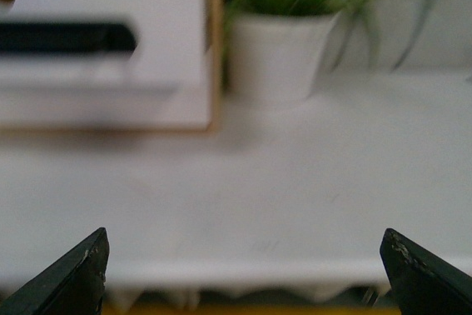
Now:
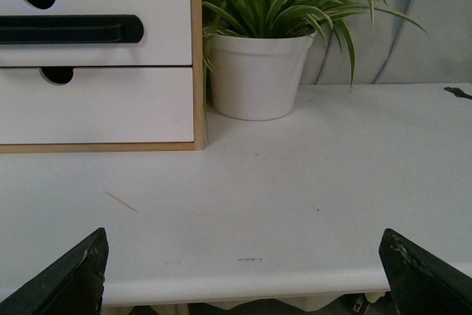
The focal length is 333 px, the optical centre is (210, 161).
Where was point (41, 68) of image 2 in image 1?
out of view
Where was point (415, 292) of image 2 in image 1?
on the gripper
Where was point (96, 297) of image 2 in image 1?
on the gripper
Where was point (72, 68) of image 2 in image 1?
out of view
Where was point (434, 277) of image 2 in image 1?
on the gripper
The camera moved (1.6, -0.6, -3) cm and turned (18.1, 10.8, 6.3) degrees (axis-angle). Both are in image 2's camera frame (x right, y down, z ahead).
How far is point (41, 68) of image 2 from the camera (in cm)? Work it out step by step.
Same point in image 1: out of view, so can't triangulate
Estimated depth ≈ 39.2 cm
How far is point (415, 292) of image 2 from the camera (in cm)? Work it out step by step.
Same point in image 1: it moves with the camera, so can't triangulate
Estimated depth ≈ 8.4 cm
